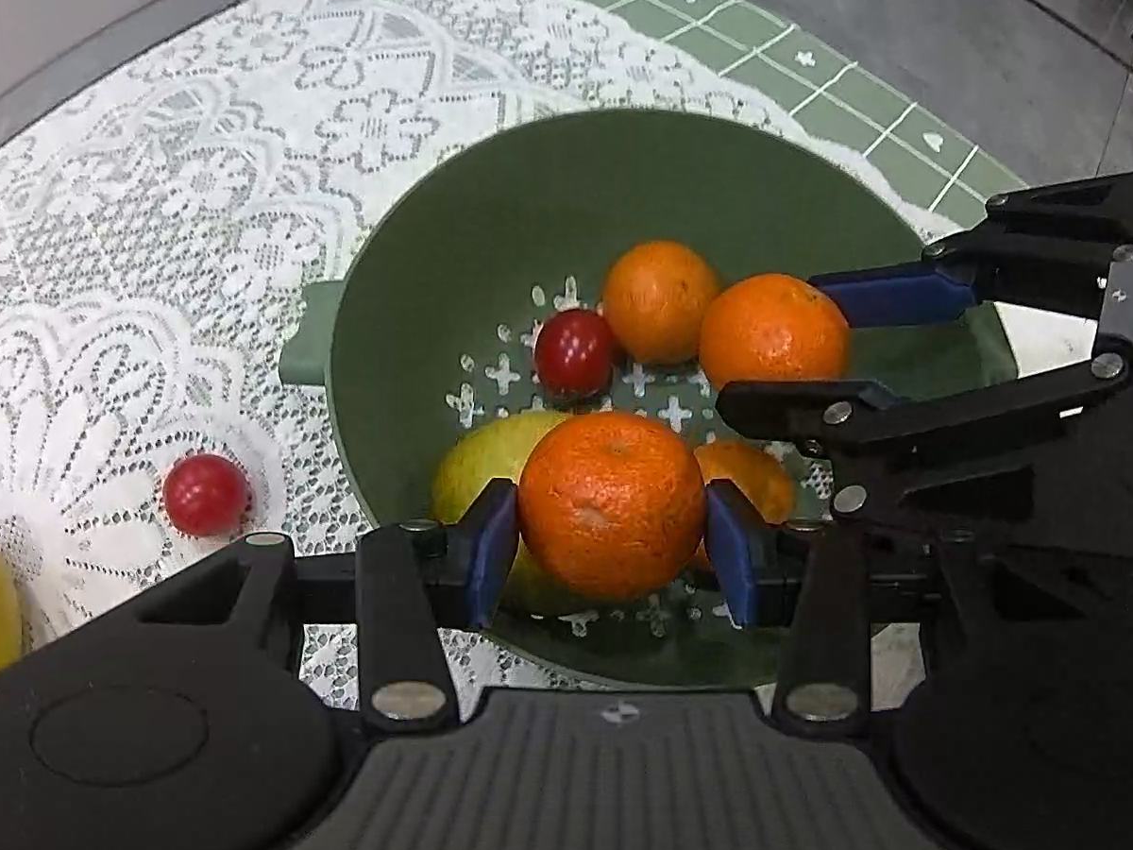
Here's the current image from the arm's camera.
Which way the green bowl @ (417, 348) moves to reach the orange @ (612, 488), left or right in the image: right.
Considering only the image's vertical axis, the way the orange @ (612, 488) lies from the green bowl @ (417, 348) is down.
Compared with the green bowl @ (417, 348), the orange @ (612, 488) is, in distance from the camera, closer.
The small red fruit @ (575, 348) reaches the orange @ (612, 488) after moving, by the camera's directions, 0.6 inches to the right, 1.0 inches down and 4.6 inches back.
